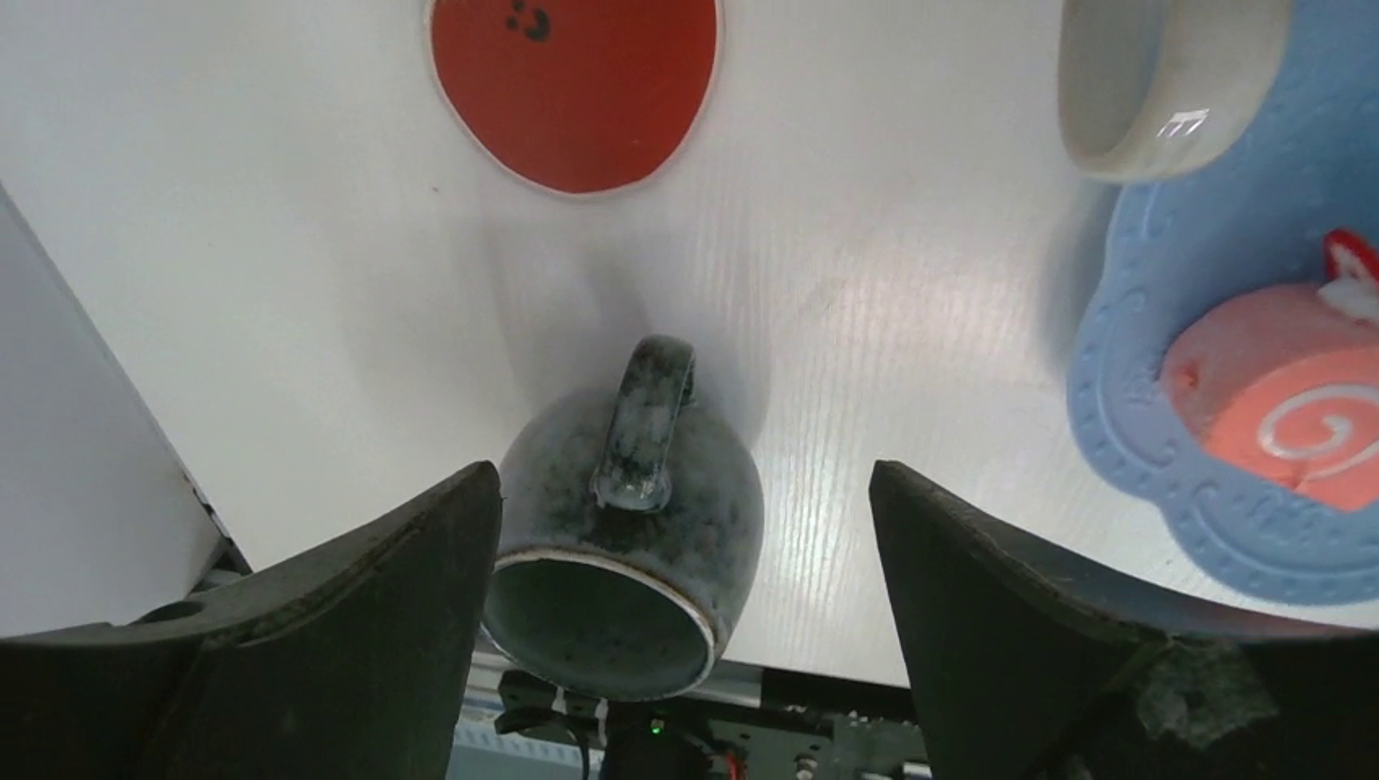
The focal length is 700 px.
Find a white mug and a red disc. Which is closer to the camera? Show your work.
White mug: at (1165, 60), depth ≈ 10.4 cm
Red disc: at (576, 77), depth ≈ 19.5 cm
Depths: 10.4 < 19.5
Answer: white mug
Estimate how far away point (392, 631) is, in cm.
9.3
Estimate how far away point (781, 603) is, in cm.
33.7
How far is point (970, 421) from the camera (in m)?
0.249
